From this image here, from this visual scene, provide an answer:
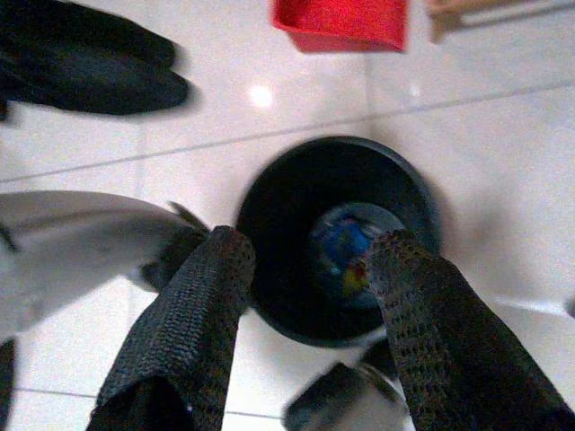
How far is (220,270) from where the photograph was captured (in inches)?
3.05

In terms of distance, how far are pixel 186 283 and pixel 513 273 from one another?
643 mm

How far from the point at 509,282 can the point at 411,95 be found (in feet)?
1.195

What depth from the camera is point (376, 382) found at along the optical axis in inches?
11.93

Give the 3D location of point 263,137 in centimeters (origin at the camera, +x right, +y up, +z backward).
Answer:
(-4.8, 15.7, -78.0)

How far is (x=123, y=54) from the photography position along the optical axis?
151 mm

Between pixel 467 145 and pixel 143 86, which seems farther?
pixel 467 145

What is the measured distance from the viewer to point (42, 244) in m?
0.232

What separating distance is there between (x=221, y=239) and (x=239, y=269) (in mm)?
13

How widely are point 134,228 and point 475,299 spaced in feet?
0.987

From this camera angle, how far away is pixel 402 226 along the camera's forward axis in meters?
0.604

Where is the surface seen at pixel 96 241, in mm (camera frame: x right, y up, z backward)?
(-143, -23, -274)

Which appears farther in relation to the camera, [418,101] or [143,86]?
[418,101]

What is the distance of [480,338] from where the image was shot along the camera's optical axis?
0.203 ft

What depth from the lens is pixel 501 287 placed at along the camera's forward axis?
58.2 centimetres

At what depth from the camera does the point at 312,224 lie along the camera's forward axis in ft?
2.145

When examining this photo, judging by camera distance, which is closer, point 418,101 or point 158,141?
point 418,101
